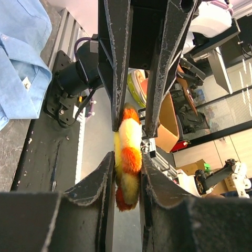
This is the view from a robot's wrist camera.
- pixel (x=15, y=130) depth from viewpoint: 0.332 metres
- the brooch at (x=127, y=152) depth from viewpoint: 0.104 metres
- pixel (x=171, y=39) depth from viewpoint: 0.126 metres
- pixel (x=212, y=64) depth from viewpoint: 1.012 metres
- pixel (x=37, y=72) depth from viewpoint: 0.411 metres
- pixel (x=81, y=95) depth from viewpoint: 0.537 metres
